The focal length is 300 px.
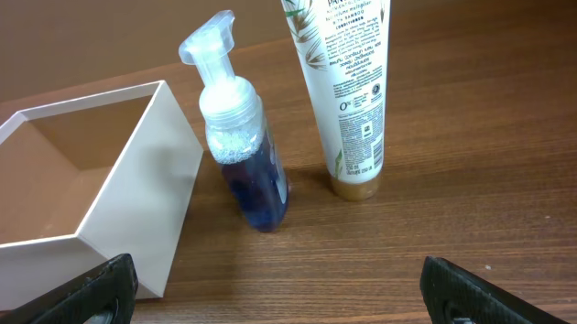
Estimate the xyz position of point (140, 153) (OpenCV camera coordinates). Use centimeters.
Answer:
(-12.2, -0.7, 24.3)

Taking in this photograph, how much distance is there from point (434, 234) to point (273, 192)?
135mm

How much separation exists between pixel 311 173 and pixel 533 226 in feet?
0.619

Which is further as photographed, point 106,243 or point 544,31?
point 544,31

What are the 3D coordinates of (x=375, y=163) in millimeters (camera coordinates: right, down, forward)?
(72, 1, 248)

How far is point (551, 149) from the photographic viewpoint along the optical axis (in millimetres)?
271

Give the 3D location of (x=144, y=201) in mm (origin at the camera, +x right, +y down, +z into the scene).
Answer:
(-115, 32, 236)

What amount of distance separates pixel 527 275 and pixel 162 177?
0.965 ft

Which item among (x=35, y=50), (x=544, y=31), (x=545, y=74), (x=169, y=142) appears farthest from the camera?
(x=35, y=50)

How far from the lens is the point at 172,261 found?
27.2 cm

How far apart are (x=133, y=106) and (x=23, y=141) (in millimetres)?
132

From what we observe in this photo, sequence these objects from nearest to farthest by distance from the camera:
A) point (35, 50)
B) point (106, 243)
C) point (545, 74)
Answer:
point (106, 243) < point (545, 74) < point (35, 50)

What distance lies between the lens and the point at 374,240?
0.809 feet

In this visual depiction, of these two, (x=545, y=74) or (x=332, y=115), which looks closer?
(x=332, y=115)

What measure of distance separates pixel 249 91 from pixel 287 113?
195 millimetres

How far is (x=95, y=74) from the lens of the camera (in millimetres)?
626

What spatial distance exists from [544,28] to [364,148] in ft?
1.282

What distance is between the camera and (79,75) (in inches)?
24.62

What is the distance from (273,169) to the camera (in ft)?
0.786

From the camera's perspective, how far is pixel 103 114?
1.101 ft

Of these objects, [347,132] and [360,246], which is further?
[360,246]

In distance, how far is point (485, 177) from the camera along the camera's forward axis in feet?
0.872

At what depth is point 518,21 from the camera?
17.29 inches
